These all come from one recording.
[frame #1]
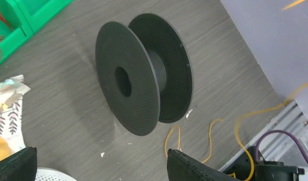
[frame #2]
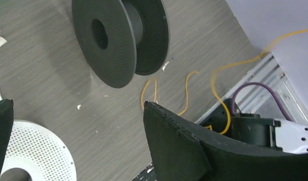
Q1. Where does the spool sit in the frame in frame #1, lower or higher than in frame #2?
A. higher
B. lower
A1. B. lower

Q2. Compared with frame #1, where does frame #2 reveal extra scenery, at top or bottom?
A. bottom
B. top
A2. A. bottom

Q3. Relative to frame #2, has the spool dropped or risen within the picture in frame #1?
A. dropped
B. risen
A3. A. dropped

